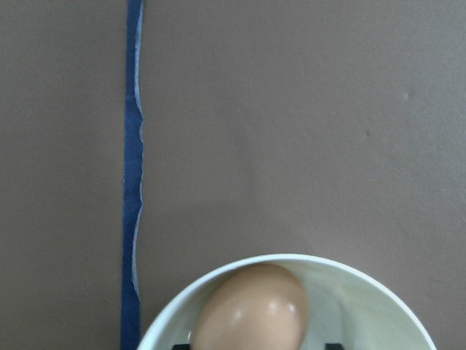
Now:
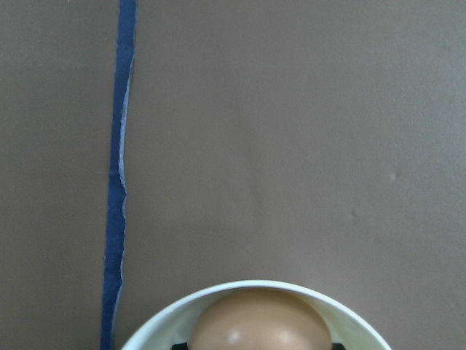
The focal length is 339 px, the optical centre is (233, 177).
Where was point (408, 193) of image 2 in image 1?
[423, 112]
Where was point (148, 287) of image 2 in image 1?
[168, 209]
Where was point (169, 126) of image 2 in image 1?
[183, 50]
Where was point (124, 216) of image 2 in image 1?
[141, 140]
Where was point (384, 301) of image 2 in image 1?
[400, 218]
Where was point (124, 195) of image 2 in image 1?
[141, 119]
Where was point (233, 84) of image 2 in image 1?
[246, 7]
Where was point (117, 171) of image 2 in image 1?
[133, 96]
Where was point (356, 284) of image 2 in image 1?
[372, 201]
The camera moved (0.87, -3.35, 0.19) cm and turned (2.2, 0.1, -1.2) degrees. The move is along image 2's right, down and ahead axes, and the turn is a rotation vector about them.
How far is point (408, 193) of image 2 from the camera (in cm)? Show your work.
In image 1: (423, 112)
Lens distortion: small
Without the rotation = (423, 112) rotated by (-2.2, -0.1, 1.2) degrees = (422, 129)
Disparity in y = 129 - 193 = -64 px
Pixels from centre = 129 - 177 = -48 px
Depth = (focal length · move down - pixels from centre · move ahead) / disparity = (339 · (-3.35) - (-48) · 0.19) / (-64) = (-1135.65 - (-9.12)) / (-64) = -1126.53 / (-64) = 17.6 cm
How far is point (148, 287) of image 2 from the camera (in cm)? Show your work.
In image 1: (168, 209)
Lens distortion: small
Without the rotation = (168, 209) rotated by (-2.2, -0.1, 1.2) degrees = (166, 221)
Disparity in y = 221 - 287 = -66 px
Pixels from centre = 221 - 177 = 44 px
Depth = (focal length · move down - pixels from centre · move ahead) / disparity = (339 · (-3.35) - 44 · 0.19) / (-66) = (-1135.65 - 8.36) / (-66) = -1144.01 / (-66) = 17.3 cm
